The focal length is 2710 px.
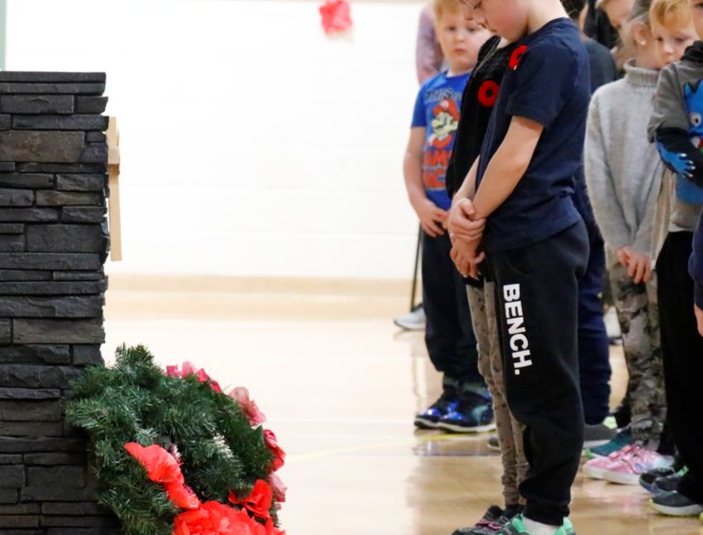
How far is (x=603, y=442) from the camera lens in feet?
22.9

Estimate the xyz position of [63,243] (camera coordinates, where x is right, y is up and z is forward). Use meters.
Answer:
(-0.49, 0.04, 4.63)

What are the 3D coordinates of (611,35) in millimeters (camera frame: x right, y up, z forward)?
(756, 675, 7889)

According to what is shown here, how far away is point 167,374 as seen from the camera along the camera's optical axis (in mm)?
4891

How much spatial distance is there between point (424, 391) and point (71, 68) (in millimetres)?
6058

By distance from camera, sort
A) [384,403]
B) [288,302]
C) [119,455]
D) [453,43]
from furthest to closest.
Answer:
[288,302]
[384,403]
[453,43]
[119,455]

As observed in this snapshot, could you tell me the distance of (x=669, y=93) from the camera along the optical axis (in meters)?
5.70

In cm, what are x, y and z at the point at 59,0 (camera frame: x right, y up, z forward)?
(-162, 148, 1503)

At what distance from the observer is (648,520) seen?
5642 millimetres

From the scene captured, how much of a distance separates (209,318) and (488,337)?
25.4 feet

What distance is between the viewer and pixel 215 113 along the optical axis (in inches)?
603

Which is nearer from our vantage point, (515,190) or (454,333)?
(515,190)

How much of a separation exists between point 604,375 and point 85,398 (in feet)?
9.27

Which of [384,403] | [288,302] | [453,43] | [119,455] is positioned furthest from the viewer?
[288,302]

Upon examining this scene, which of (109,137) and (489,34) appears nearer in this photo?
(109,137)

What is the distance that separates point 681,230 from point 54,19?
978cm

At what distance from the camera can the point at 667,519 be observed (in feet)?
18.6

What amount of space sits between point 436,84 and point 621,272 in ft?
3.46

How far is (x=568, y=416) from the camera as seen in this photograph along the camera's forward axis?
466 cm

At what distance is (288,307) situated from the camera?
1409cm

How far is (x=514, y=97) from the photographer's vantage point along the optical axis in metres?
4.60

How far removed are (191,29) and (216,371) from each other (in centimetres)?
608

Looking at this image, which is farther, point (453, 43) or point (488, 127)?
point (453, 43)
